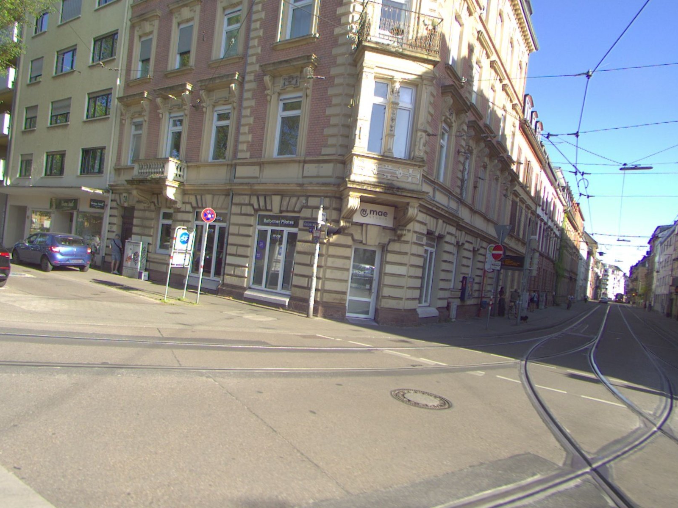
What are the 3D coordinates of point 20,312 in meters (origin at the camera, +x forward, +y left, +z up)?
(7.23, 5.74, -1.01)

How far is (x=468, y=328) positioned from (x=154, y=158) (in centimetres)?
1352

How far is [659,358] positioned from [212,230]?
1617 cm

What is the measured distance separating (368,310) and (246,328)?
859cm

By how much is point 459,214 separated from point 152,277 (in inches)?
513

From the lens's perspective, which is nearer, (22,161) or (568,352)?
(568,352)

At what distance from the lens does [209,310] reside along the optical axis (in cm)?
1171

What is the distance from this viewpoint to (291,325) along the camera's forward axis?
33.8 ft

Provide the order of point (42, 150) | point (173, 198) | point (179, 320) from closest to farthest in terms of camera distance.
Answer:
point (179, 320) → point (173, 198) → point (42, 150)

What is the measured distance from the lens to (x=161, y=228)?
17643 millimetres

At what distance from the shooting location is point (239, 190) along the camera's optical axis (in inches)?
583

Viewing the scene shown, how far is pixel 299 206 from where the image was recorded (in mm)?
13417

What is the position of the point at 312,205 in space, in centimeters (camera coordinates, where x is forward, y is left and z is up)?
(1315, 83, 145)

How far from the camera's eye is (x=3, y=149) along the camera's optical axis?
2806 cm

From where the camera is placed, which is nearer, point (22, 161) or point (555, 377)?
point (555, 377)

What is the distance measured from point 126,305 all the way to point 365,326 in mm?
6558

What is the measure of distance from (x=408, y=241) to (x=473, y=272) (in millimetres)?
8788

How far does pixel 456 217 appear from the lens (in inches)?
642

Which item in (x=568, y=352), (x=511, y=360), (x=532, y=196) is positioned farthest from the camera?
(x=532, y=196)

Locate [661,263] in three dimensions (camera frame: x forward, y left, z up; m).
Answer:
(78.30, -58.05, -1.80)

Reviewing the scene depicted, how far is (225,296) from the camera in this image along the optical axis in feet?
48.3

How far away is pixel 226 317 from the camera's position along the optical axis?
10668 millimetres

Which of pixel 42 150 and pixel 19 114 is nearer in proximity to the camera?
pixel 42 150
